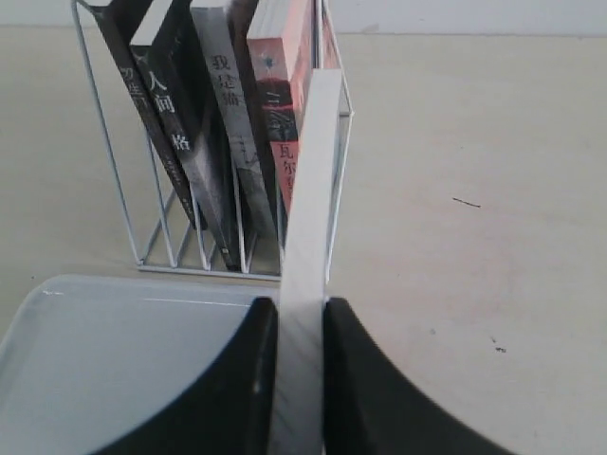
Please report the distance between the lens and the point at (255, 242). A rough figure will do. Write numbers in words. thirty-nine centimetres
Looking at this photo, what's the depth of the point at (248, 132)? A rough figure will do. Write numbers in words. twenty-nine centimetres
Report the depth value at the point at (474, 312). A rough figure will do. Write numbers in words. thirty-three centimetres
what is distance of the point at (352, 128) to the camera
A rough figure will do. Write numbers in words. forty-six centimetres
Depth reading at the point at (315, 292)? A rough figure will do. Write numbers in words. eleven centimetres
Depth reading at the point at (419, 247)? A rough figure will do. Write numbers in words. thirty-seven centimetres
In the actual world, the point at (419, 247) is how far from the point at (248, 132)? A rough figure will do. Write numbers in words. seventeen centimetres
